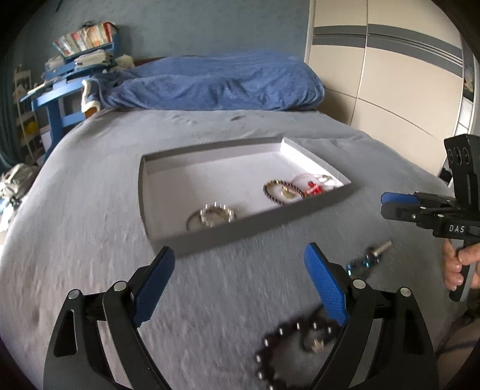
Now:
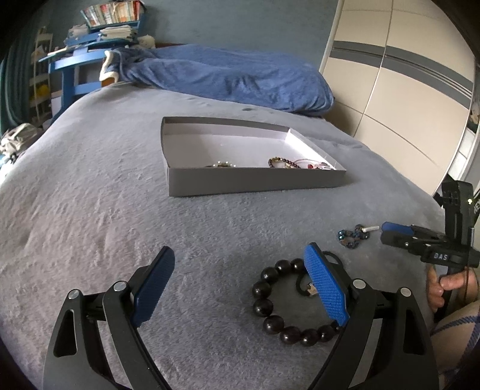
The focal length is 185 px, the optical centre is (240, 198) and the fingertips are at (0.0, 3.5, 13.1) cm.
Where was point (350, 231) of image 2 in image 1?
[360, 260]
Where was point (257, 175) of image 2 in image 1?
[250, 222]
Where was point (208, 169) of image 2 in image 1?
[192, 231]
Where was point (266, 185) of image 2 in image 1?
[261, 227]
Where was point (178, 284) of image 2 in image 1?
[181, 357]
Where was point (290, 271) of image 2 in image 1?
[292, 332]
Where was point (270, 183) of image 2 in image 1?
[265, 224]
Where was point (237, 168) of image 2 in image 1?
[226, 219]
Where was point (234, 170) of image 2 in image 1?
[222, 226]
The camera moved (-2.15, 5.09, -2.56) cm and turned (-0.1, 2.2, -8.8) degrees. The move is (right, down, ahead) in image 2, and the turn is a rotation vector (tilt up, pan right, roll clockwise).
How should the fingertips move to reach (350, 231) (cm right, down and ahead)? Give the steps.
Same point in image 1: (360, 260)
Lens distortion: too large to triangulate
Estimated depth ≈ 20.7 cm
Right of the camera ≈ 14.3 cm
Down from the camera ≈ 4.4 cm
Offset = (right, down, depth) - fingertips = (14.3, 4.4, 20.7) - (0.0, 3.5, 13.1) = (14.3, 0.9, 7.6) cm
Between the fingers? no
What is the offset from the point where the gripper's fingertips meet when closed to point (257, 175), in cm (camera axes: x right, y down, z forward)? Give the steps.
Same point in image 1: (250, 222)
Lens distortion: small
Without the rotation = (250, 222) rotated by (0.1, -2.2, 8.8) degrees = (239, 222)
Shift in y = 222 - 175 = 47 px
Pixels from centre = 222 - 198 = 24 px
Depth = (focal length * move down - pixels from centre * move ahead) / shift = (185 * 5.09 - 24 * (-2.56)) / 47 = (941.65 - (-61.44)) / 47 = 1003.09 / 47 = 21.3 cm
Right of the camera = (x - centre x) * depth / focal length = (257 - 240) * 21.3 / 185 = 2.0 cm
Down from the camera = (y - centre y) * depth / focal length = (175 - 198) * 21.3 / 185 = -2.6 cm
Offset = (right, down, depth) - fingertips = (2.0, -2.6, 21.3) - (0.0, 3.5, 13.1) = (2.0, -6.1, 8.2) cm
Between the fingers? no
